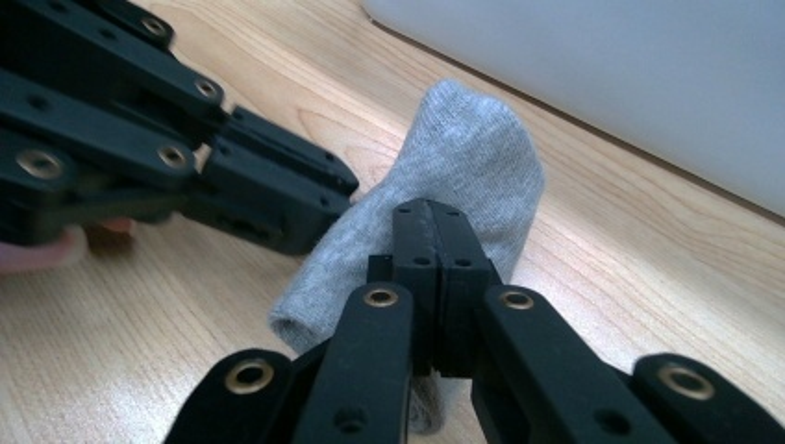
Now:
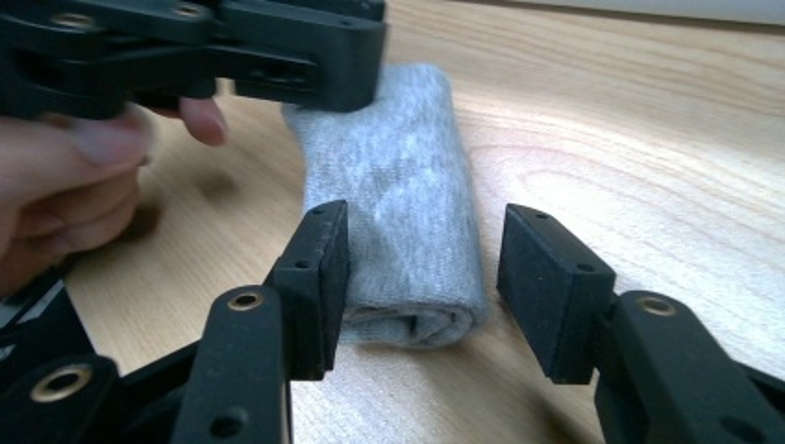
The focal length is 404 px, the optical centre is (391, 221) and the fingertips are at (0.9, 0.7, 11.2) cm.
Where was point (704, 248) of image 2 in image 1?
[626, 351]
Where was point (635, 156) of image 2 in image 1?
[581, 255]
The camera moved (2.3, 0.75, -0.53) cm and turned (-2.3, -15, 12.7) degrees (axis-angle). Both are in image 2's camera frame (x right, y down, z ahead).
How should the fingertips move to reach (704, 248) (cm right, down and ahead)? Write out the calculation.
Match in image 1: (626, 351)
Lens distortion: small
Corrected for the turn = (626, 351) rotated by (2.3, 15, -12.7) degrees = (822, 281)
Parallax in x = 822 - 704 = 118 px
Pixels from centre = 822 - 391 = 431 px
Depth = (focal length * move right - pixels from centre * move ahead) / parallax = (404 * 2.3 - 431 * (-0.53)) / 118 = (929.2 - (-228.43)) / 118 = 1157.63 / 118 = 9.8 cm
Right of the camera = (x - centre x) * depth / focal length = (704 - 391) * 9.8 / 404 = 7.6 cm
Down from the camera = (y - centre y) * depth / focal length = (248 - 221) * 9.8 / 404 = 0.7 cm
Offset = (right, down, depth) - fingertips = (7.6, 0.7, 9.8) - (0.9, 0.7, 11.2) = (6.7, 0.0, -1.4) cm
Is that point where the fingertips would close? no
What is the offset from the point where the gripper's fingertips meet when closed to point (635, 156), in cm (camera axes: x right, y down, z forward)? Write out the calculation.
Match in image 1: (581, 255)
Lens distortion: small
Corrected for the turn = (581, 255) rotated by (2.3, 15, -12.7) degrees = (733, 180)
Parallax in x = 733 - 635 = 98 px
Pixels from centre = 733 - 391 = 342 px
Depth = (focal length * move right - pixels from centre * move ahead) / parallax = (404 * 2.3 - 342 * (-0.53)) / 98 = (929.2 - (-181.26)) / 98 = 1110.46 / 98 = 11.3 cm
Right of the camera = (x - centre x) * depth / focal length = (635 - 391) * 11.3 / 404 = 6.8 cm
Down from the camera = (y - centre y) * depth / focal length = (156 - 221) * 11.3 / 404 = -1.8 cm
Offset = (right, down, depth) - fingertips = (6.8, -1.8, 11.3) - (0.9, 0.7, 11.2) = (5.9, -2.5, 0.1) cm
Is that point where the fingertips would close? no
